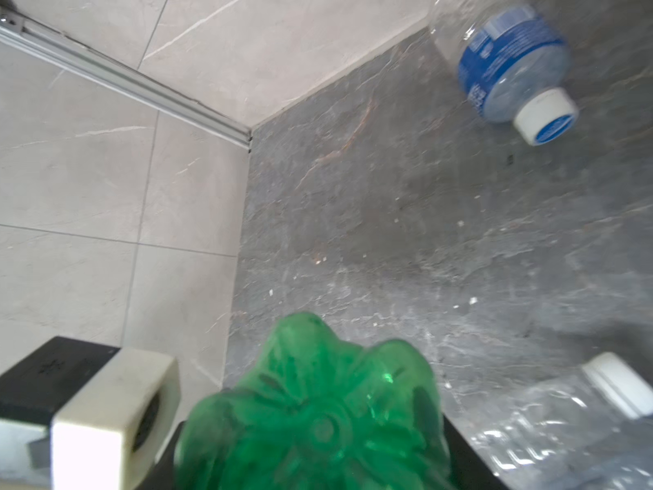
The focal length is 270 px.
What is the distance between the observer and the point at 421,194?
304 mm

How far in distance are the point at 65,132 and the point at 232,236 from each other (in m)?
0.345

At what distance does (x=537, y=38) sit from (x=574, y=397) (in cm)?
23.8

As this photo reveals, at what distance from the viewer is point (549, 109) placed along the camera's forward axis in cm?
19.4

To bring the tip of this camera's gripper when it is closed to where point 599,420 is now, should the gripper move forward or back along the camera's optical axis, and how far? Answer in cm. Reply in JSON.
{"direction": "forward", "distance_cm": 9.3}

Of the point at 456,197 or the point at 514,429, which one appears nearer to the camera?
the point at 514,429

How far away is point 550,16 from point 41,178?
2.312ft

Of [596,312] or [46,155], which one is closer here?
[596,312]

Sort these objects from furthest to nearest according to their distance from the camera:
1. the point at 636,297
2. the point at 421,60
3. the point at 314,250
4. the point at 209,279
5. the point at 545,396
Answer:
the point at 209,279 → the point at 314,250 → the point at 421,60 → the point at 545,396 → the point at 636,297

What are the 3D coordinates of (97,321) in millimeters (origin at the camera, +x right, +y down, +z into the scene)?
(-422, 133, 500)

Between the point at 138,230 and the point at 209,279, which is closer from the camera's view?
the point at 138,230

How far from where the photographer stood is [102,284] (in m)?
0.505

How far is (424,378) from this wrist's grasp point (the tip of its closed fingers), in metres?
0.038

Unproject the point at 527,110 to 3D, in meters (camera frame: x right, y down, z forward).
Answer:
(0.147, -0.092, 0.204)

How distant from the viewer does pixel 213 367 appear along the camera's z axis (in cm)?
64.2

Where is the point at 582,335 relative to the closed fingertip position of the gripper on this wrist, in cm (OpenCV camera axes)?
(18.6, 1.0, 10.5)

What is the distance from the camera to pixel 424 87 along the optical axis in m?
0.318

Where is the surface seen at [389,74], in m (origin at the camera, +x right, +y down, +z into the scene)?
(0.082, -0.206, 0.358)

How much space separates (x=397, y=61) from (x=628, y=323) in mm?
333

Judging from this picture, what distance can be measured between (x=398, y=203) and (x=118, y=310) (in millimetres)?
548

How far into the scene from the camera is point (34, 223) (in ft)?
1.463

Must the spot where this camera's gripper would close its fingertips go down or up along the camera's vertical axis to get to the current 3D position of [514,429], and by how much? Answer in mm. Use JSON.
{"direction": "down", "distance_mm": 86}

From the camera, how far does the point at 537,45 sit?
7.57 inches

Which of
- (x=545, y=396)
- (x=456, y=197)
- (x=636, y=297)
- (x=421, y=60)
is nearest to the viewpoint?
(x=636, y=297)

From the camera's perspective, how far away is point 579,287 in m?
0.203

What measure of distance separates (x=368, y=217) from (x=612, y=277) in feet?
0.731

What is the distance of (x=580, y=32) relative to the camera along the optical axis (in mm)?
224
